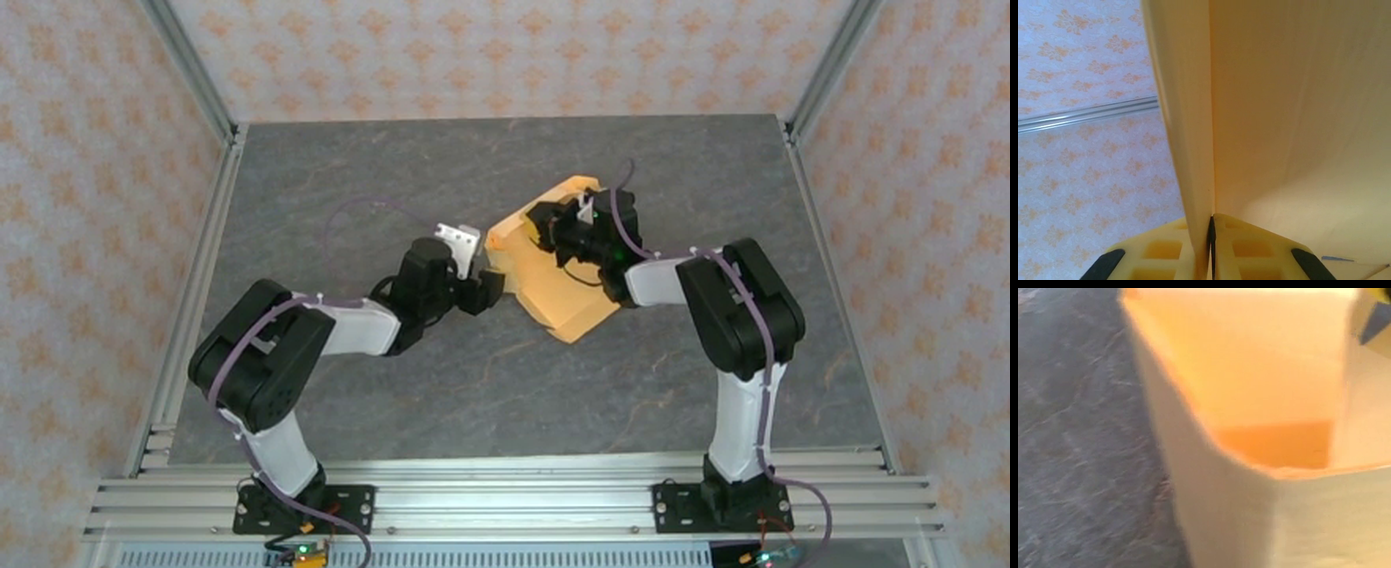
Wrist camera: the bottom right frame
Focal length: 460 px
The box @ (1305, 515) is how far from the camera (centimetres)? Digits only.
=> 6.9
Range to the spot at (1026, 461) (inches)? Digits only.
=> 6.3
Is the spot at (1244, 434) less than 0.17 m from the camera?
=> Yes
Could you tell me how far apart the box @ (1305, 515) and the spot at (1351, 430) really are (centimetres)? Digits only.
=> 14.0
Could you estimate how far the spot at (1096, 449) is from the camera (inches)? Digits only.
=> 6.7
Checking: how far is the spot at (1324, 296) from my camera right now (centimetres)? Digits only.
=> 7.3
